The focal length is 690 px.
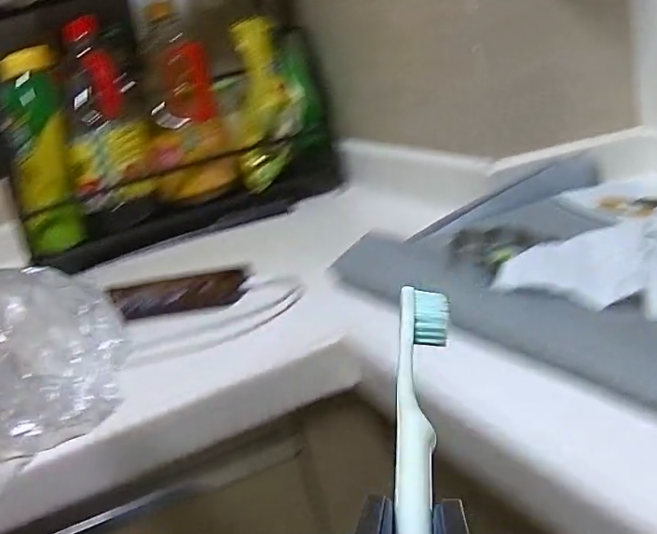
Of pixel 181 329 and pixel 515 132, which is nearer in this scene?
pixel 181 329

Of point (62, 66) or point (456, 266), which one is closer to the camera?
point (456, 266)

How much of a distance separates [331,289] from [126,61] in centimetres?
43.9

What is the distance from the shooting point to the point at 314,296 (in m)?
0.57

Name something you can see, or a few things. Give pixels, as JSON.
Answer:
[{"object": "pale toothbrush", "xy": [415, 465]}]

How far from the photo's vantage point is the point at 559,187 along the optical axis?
663mm

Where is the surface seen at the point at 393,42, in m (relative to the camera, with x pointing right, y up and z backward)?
(0.067, 0.251, -0.748)

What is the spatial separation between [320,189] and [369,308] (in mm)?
411

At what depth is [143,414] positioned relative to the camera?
0.43 metres

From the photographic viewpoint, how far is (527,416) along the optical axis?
344mm

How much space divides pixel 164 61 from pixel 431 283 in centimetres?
50.0

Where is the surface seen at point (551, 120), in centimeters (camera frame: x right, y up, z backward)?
(22.4, 15.4, -67.9)

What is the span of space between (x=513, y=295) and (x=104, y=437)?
0.924 ft

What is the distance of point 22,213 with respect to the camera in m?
0.76

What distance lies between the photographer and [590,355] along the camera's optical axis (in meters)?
0.35

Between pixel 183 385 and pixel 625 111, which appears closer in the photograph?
pixel 183 385

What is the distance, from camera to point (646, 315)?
1.292ft

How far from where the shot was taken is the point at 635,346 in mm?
356
